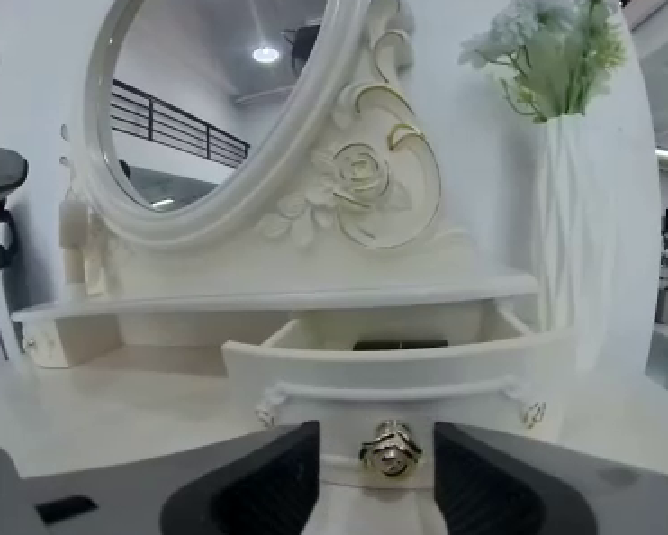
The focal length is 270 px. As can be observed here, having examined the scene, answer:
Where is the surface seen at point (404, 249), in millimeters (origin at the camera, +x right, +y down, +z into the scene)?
(75, -20, 286)

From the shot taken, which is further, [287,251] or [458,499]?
[287,251]

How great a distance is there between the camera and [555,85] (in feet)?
0.509

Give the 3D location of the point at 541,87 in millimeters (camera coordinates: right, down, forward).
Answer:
(164, -157, 168)

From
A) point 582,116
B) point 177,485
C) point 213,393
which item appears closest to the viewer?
point 177,485

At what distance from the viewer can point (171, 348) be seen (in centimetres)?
37.1

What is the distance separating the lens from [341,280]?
307mm

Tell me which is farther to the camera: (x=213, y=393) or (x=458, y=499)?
(x=213, y=393)

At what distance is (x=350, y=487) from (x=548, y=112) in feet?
0.978

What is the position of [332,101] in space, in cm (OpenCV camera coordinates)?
(-0.6, -18.2, 28.1)

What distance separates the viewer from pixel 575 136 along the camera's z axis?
15.0 centimetres

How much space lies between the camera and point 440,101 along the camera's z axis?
0.296m

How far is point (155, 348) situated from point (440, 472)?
43.8 cm

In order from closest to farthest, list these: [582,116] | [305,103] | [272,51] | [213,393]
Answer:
[582,116] → [213,393] → [305,103] → [272,51]

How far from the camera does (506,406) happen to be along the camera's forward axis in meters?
0.088

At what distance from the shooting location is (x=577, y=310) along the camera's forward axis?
0.512ft

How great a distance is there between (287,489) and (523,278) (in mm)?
175

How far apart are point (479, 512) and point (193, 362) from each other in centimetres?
34.5

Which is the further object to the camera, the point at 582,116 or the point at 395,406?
the point at 582,116

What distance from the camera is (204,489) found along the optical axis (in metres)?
0.051

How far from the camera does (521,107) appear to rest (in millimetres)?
198

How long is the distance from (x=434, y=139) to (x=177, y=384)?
16.07 inches

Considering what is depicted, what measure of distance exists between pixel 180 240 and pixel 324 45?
0.290m
